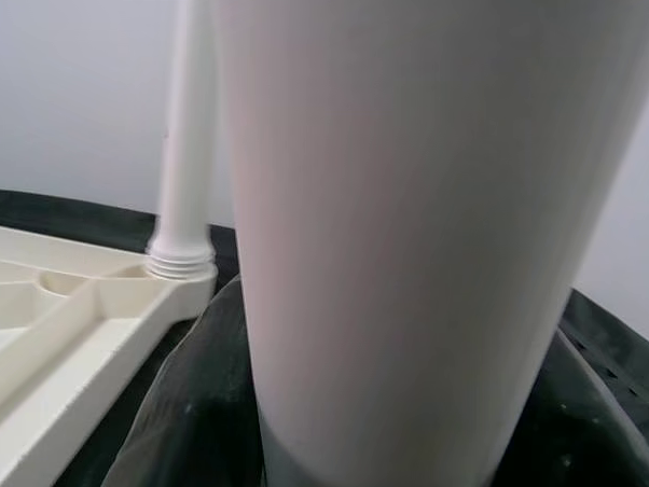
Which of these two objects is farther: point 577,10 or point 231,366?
point 231,366

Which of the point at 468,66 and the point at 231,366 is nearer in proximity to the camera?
the point at 468,66

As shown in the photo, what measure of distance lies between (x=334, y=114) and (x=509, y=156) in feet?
0.057

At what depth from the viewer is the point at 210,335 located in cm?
6.4

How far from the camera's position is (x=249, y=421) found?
0.058 m

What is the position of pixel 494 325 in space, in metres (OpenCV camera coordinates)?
(0.021, 0.010, 0.053)

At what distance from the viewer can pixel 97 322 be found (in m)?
0.349

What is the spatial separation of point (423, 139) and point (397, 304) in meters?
0.019

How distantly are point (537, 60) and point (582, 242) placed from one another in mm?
26

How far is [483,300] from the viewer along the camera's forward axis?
5.1 centimetres

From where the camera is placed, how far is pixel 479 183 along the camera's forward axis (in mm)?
42

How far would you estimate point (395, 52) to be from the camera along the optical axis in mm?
38

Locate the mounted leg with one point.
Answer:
[185,129]

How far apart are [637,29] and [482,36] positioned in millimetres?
15

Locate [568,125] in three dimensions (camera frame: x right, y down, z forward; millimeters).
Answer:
(24, -11, 41)

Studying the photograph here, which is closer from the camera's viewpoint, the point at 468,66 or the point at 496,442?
the point at 468,66

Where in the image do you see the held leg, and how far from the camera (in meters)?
(432, 226), 0.045 meters

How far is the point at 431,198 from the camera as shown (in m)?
0.043

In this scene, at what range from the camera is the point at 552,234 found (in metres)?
0.048
